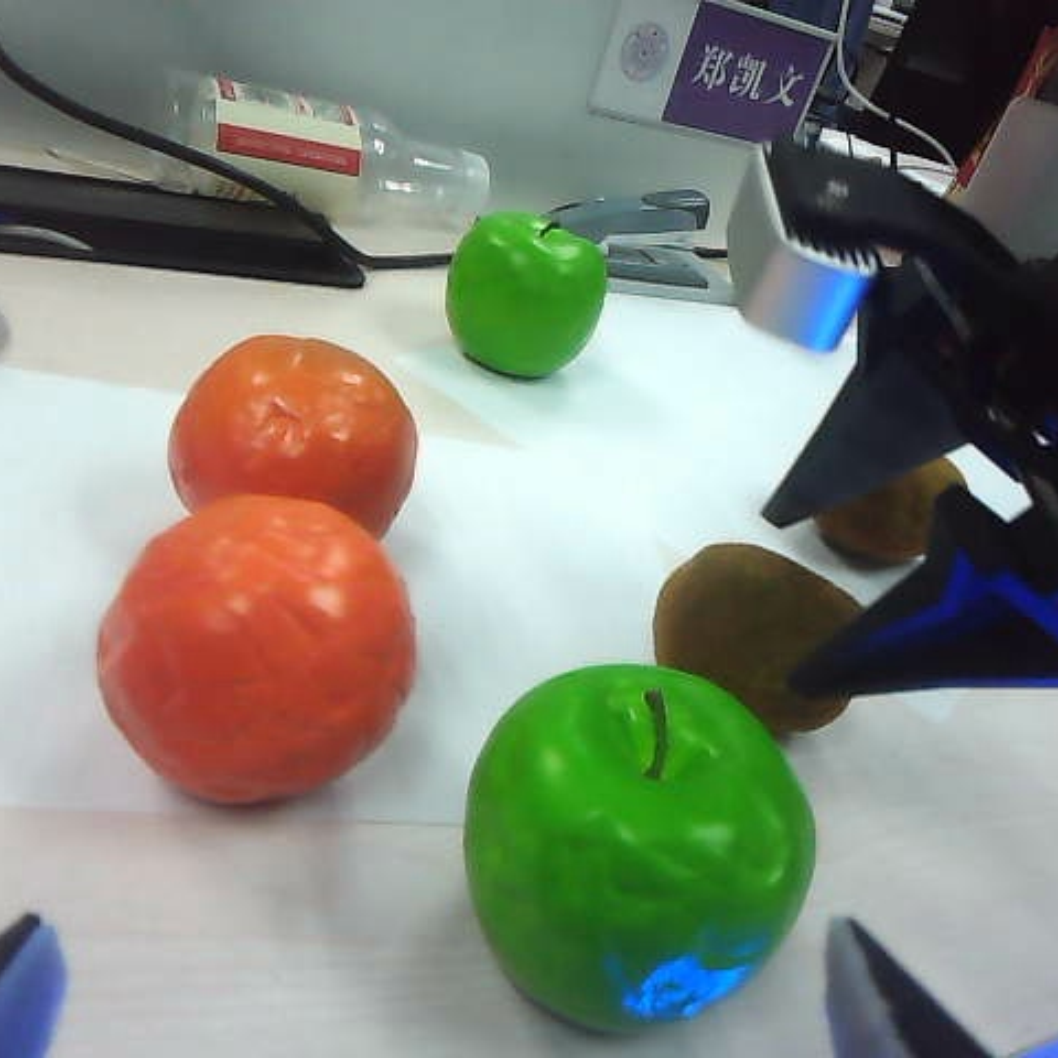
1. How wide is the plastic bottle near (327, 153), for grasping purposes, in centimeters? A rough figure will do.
approximately 6 centimeters
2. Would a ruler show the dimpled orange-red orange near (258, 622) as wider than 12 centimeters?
no
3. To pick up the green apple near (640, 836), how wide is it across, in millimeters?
approximately 78 millimeters
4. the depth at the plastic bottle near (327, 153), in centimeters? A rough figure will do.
approximately 58 centimeters
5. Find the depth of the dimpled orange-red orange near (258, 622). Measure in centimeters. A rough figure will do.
approximately 23 centimeters
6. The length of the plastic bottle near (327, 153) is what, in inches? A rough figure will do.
approximately 8 inches
